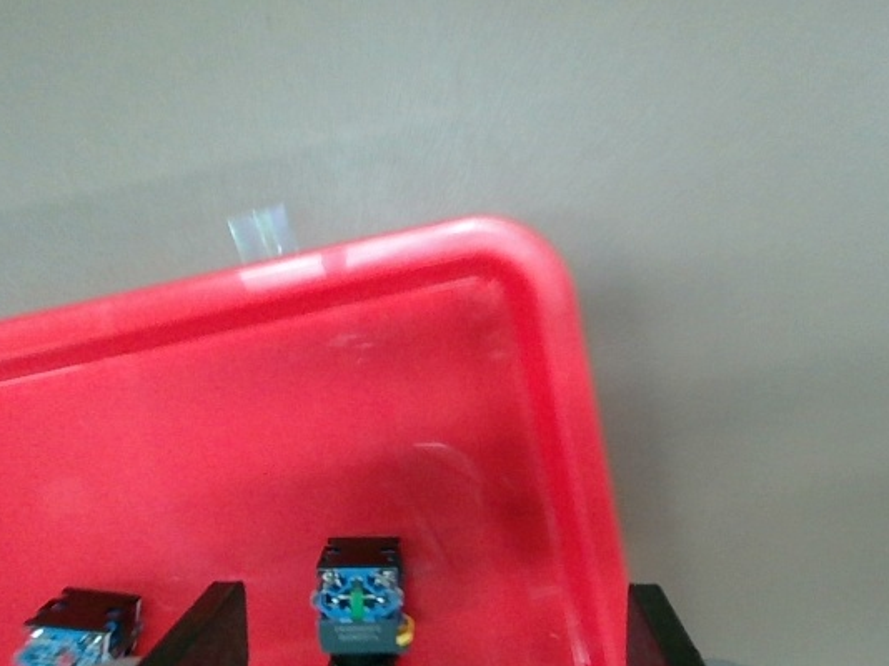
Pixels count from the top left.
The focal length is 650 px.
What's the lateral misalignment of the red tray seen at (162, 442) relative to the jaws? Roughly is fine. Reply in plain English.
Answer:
The TCP must translate sideways to align with the red tray, by 5 inches left.
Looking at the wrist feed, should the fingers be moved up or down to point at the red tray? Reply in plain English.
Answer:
Going by the hand-eye camera, the hand must shift toward the red tray up.
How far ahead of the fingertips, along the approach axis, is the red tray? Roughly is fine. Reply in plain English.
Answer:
Projected onto the approach axis, the distance from the fingertips to the red tray comes to 4 inches.
